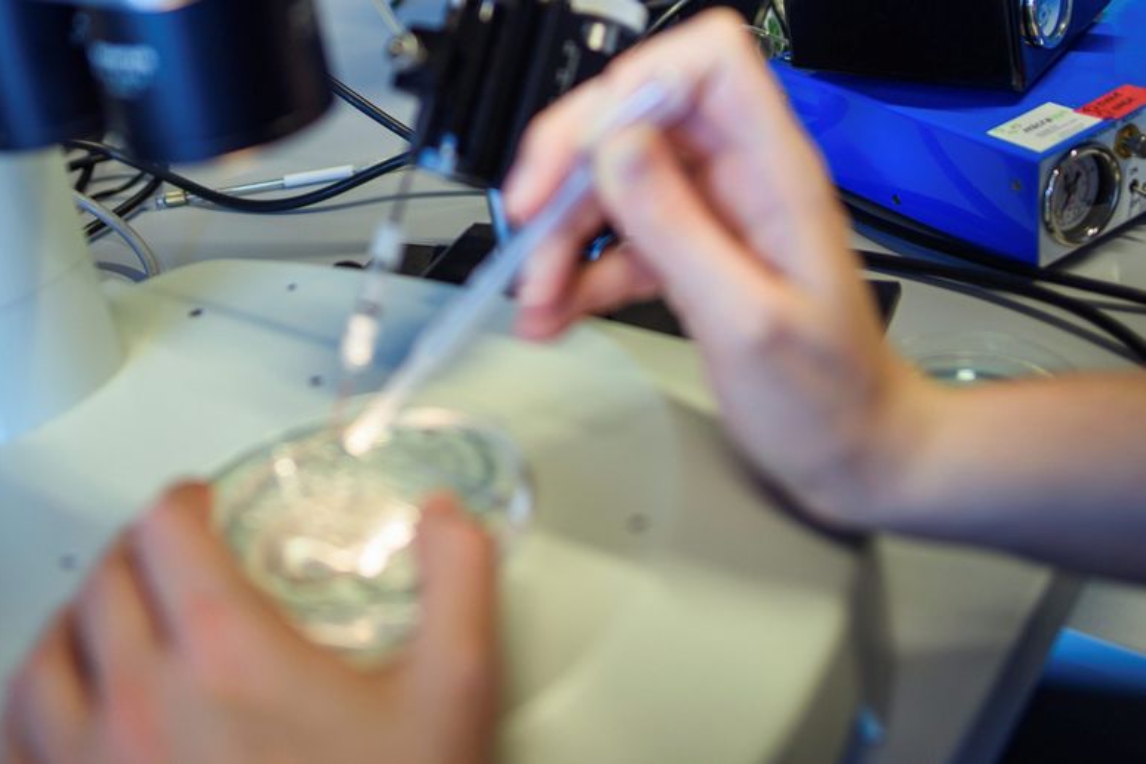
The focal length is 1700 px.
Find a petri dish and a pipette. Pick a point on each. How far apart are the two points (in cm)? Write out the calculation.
Petri dish: at (362, 518), depth ≈ 45.6 cm
Pipette: at (507, 265), depth ≈ 48.6 cm
Offset across the image ≈ 8.0 cm
Depth offset = 48.6 − 45.6 = 3.0 cm
Straight-line distance = √(offset across the image² + depth offset²) = √(8.0² + 3.0²) = 8.5 cm
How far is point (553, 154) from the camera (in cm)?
46.7
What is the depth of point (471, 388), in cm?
50.5
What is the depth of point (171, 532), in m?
0.414
